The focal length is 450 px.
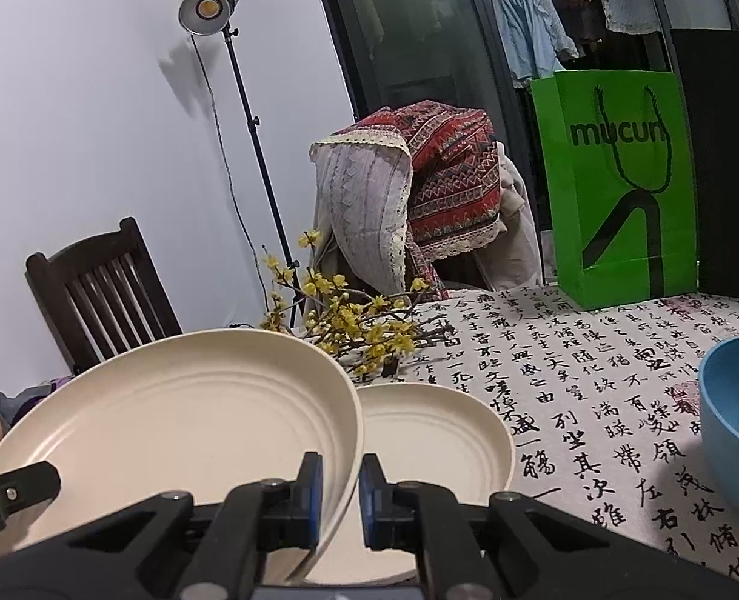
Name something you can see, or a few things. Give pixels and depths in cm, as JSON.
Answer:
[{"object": "green paper bag", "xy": [617, 186], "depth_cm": 43.6}, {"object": "yellow flower sprig", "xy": [356, 320], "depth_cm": 44.7}]

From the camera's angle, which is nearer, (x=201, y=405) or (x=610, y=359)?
(x=201, y=405)

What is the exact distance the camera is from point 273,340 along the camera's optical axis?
20.7 cm

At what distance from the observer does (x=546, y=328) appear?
0.465 meters

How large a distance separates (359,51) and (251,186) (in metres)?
0.749

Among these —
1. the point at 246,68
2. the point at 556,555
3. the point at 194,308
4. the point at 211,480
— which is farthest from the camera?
the point at 246,68

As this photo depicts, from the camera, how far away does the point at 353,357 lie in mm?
484

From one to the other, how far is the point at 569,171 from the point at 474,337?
0.706 feet

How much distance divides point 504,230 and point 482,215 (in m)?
0.095

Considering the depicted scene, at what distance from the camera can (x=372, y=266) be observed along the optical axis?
953mm

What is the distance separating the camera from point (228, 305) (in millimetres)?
1667

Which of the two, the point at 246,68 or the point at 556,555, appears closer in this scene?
the point at 556,555

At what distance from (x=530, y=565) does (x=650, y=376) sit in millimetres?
351

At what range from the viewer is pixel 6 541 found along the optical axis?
125 mm

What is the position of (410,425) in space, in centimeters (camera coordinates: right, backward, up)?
(3.2, -33.7, -9.6)

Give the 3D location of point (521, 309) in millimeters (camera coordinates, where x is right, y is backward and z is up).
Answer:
(183, -526, -8)

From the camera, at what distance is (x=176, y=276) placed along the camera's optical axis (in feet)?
4.359

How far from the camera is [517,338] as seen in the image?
1.503ft
